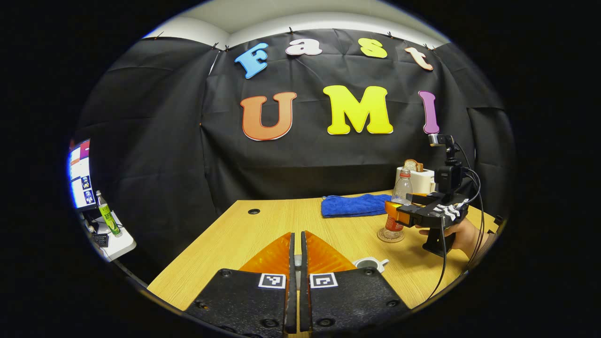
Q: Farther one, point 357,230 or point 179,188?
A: point 179,188
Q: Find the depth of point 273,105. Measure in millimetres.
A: 692 millimeters
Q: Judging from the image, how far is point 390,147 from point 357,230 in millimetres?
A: 492 millimeters
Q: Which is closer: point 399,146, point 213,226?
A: point 213,226
